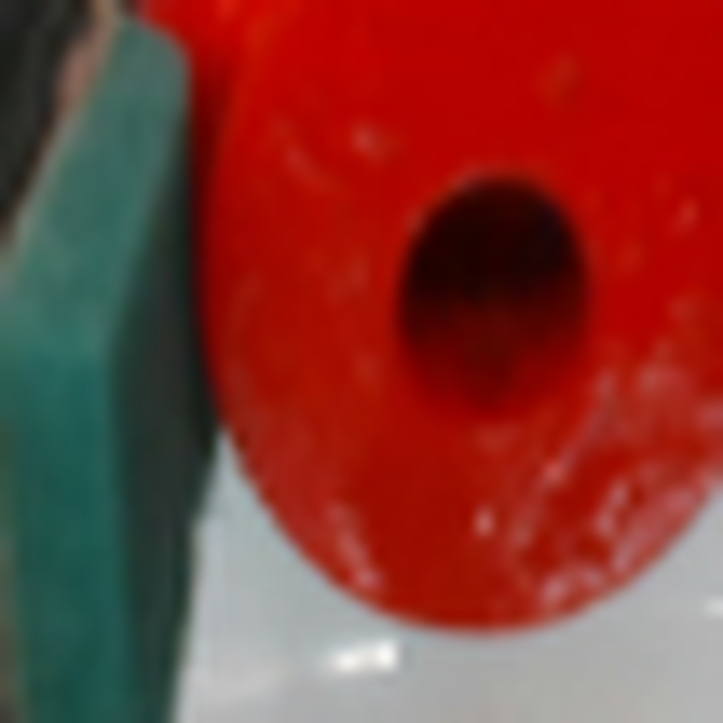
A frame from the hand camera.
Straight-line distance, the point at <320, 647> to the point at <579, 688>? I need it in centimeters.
Looks like 7.9 centimeters.
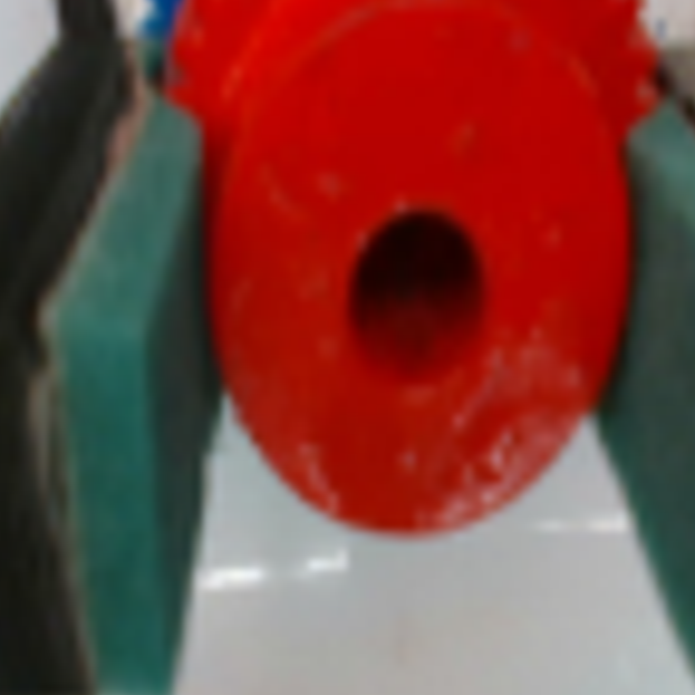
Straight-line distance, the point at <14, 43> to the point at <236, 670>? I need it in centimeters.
Looks like 28.8 centimeters.
